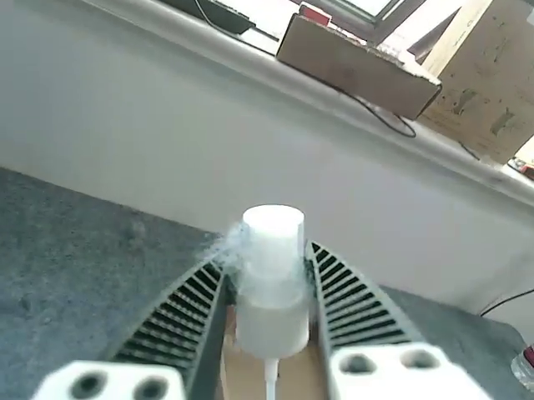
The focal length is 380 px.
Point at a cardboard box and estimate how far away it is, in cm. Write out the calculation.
Pixel: (399, 87)
Opposite edges: (284, 37), (433, 98)
Apparent span = sqrt((433 - 284)^2 + (98 - 37)^2) = 161 px
Actual span ≈ 17.4 cm
Depth = focal length * actual span / apparent span = 380 * 17.4 / 161 = 41.1 cm
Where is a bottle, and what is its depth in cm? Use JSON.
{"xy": [523, 362], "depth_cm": 59.5}
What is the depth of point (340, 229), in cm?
57.3
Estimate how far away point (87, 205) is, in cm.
48.2
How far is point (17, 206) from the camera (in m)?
0.431
